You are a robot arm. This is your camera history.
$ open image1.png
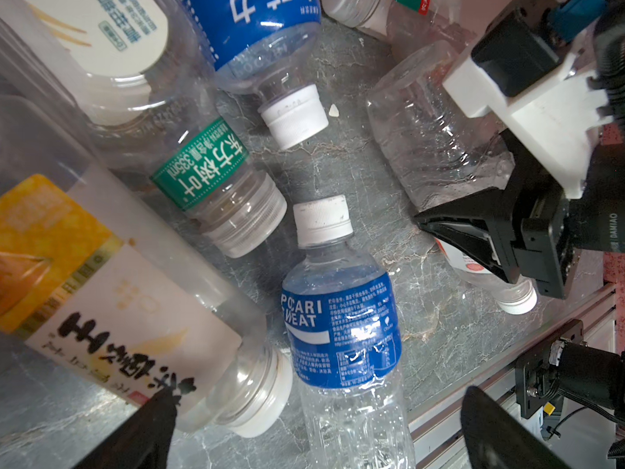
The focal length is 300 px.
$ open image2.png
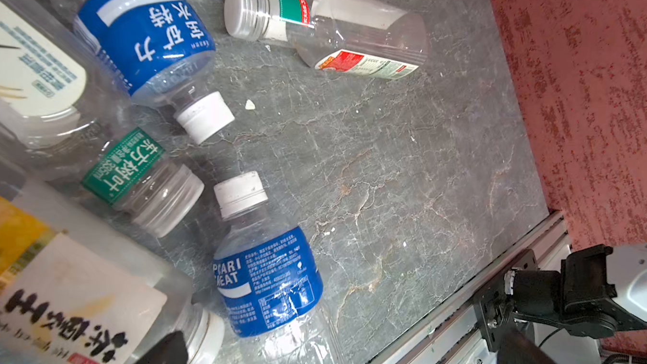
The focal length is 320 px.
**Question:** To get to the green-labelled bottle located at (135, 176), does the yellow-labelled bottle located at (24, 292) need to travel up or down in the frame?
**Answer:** up

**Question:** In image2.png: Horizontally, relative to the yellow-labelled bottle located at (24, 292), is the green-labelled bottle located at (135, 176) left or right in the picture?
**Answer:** right

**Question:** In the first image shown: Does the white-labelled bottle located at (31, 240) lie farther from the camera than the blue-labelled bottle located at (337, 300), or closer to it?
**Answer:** closer

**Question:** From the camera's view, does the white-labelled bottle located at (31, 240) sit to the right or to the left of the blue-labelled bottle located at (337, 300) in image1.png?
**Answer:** left

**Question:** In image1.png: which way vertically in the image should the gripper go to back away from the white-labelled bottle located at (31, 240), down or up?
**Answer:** down

